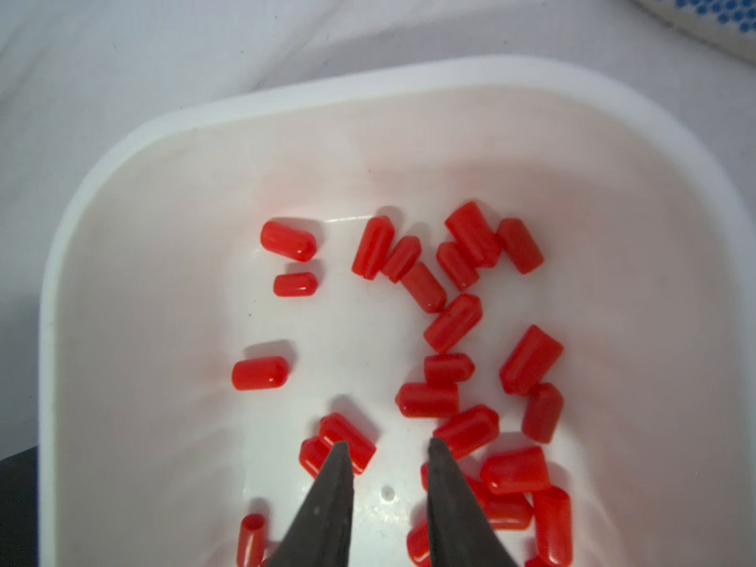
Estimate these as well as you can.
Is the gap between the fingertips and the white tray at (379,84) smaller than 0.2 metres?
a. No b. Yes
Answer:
b. Yes
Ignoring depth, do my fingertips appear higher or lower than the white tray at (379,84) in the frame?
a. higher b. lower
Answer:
b. lower
